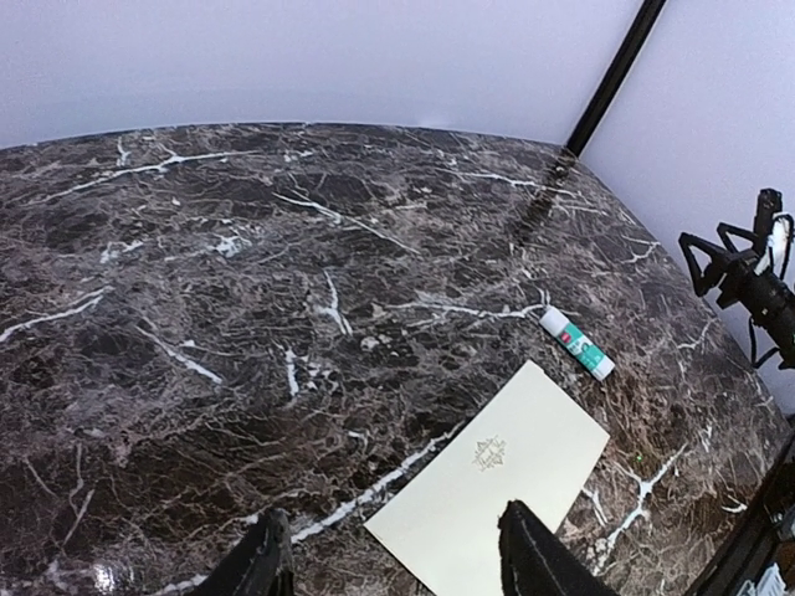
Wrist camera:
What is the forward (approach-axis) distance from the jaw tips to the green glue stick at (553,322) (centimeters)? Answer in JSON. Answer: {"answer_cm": 30.1}
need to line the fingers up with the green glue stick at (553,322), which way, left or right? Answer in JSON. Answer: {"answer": "right"}
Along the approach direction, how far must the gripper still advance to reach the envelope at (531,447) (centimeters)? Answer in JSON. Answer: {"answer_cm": 18.0}
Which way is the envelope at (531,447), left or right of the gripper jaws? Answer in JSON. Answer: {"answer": "right"}
